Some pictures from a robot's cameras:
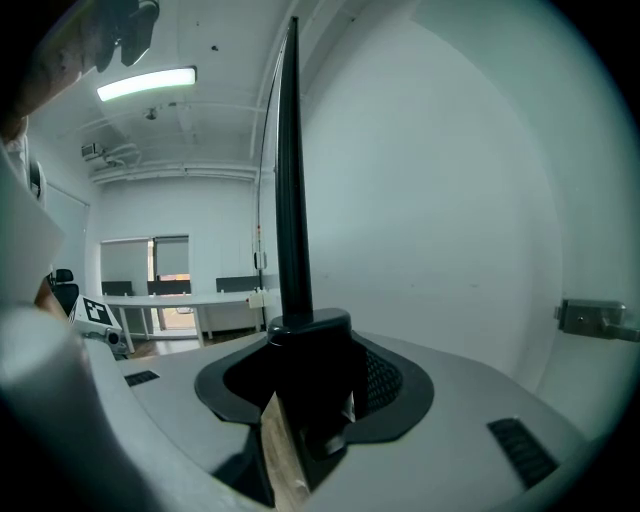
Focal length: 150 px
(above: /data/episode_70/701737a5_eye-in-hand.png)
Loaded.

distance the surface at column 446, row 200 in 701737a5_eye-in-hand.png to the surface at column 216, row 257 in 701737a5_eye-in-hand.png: 2.65 m
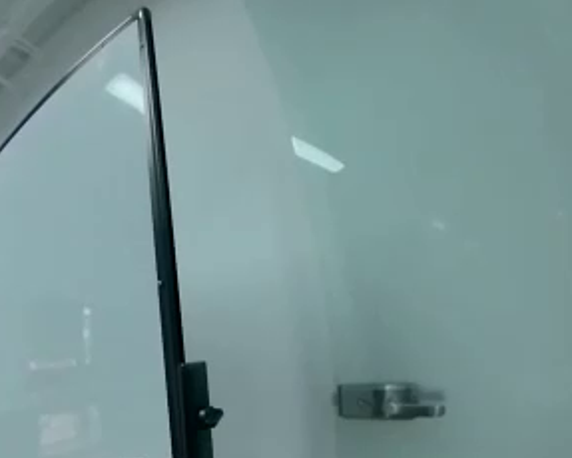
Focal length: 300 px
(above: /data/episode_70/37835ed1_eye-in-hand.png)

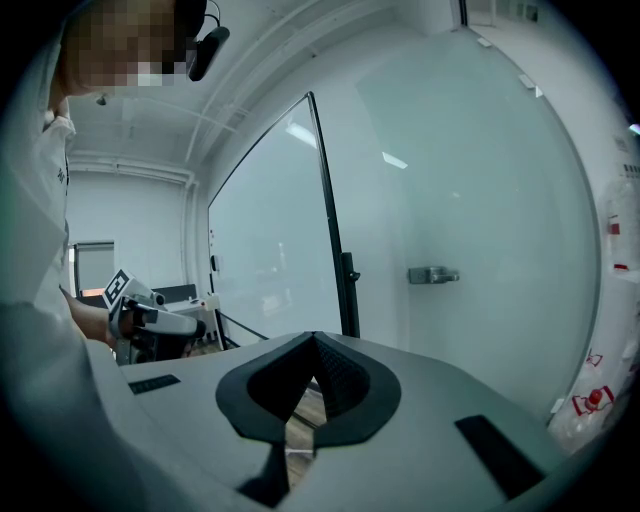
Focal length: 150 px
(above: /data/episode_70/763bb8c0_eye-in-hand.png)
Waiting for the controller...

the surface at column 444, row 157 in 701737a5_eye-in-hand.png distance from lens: 0.34 m
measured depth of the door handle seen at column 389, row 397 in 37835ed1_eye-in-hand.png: 0.59 m
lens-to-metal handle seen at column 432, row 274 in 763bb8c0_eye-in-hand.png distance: 0.57 m
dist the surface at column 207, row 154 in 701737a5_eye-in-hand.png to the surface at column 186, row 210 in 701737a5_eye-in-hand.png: 0.92 m
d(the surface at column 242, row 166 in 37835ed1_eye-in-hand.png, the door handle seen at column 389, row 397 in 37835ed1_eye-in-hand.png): 0.66 m
